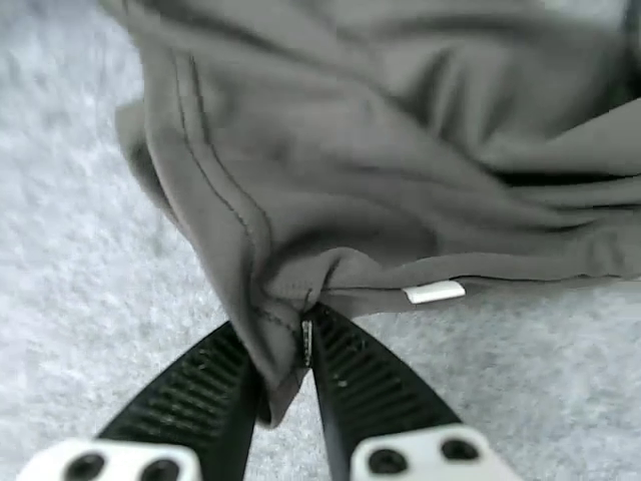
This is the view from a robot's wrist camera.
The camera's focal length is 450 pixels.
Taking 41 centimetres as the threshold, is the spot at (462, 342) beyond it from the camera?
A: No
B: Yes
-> A: No
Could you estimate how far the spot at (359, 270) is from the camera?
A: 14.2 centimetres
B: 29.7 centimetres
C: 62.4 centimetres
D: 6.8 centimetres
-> A: 14.2 centimetres
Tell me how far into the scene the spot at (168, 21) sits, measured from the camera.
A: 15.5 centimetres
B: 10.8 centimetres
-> A: 15.5 centimetres
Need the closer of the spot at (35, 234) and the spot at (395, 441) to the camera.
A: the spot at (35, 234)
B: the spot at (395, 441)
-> B: the spot at (395, 441)
